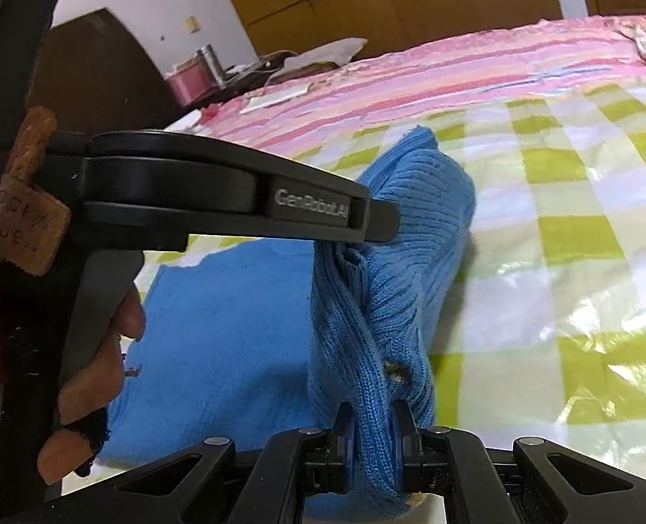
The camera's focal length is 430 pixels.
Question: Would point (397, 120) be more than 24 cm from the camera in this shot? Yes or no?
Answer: Yes.

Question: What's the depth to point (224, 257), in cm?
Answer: 41.1 cm.

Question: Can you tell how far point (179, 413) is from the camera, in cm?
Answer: 27.0 cm.

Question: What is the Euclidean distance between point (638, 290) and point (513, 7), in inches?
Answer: 83.5 in.

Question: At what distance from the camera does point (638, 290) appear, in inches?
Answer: 7.9 in.

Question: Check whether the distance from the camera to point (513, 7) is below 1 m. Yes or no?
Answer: No.

